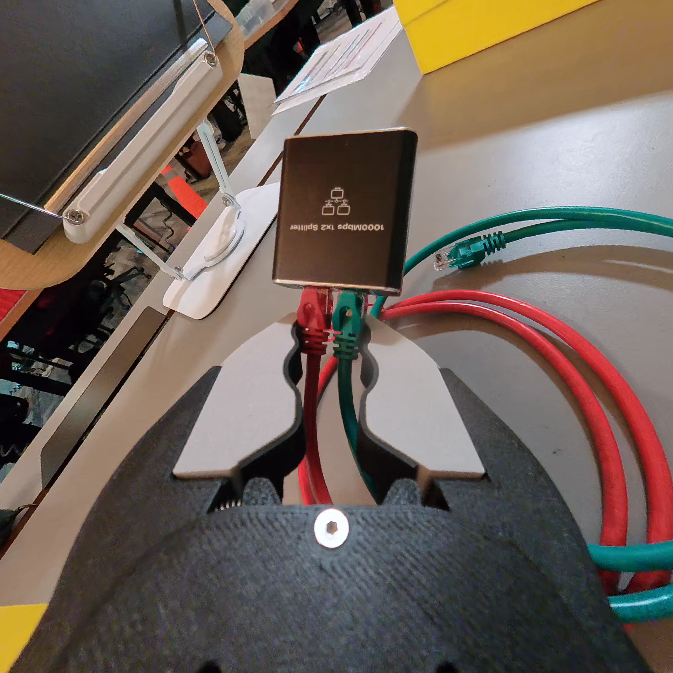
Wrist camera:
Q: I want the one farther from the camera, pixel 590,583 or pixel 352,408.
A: Pixel 352,408
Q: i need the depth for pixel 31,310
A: 1248 mm
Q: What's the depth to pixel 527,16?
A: 252 mm
